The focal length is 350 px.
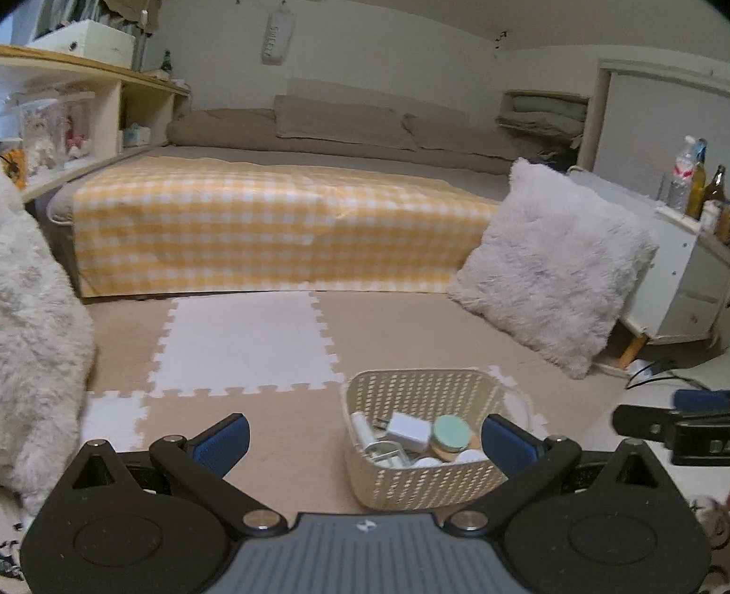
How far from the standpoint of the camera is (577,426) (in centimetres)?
46.7

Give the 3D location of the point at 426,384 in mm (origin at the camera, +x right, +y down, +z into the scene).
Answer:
(74, 104, 407)

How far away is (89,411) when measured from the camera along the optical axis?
1.157 ft

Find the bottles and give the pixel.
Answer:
(696, 179)

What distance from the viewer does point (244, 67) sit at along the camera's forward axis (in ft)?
5.186

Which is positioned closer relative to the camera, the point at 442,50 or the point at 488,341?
the point at 488,341

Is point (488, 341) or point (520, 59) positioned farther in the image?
point (520, 59)

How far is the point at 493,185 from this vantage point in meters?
1.793

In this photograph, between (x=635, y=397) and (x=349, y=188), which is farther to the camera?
(x=349, y=188)

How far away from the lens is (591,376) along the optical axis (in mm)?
603

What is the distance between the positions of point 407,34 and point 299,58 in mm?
675

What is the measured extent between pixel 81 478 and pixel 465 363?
58.4cm

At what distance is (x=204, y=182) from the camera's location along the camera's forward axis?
0.580 metres

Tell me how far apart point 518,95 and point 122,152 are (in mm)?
2251

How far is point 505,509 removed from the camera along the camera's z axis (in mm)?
59

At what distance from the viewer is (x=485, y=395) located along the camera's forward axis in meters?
0.409

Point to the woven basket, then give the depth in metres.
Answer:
(428, 486), 0.286 metres

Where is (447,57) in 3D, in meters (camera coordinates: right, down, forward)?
(0.515, -1.555, 1.833)

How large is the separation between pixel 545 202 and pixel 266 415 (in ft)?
2.090
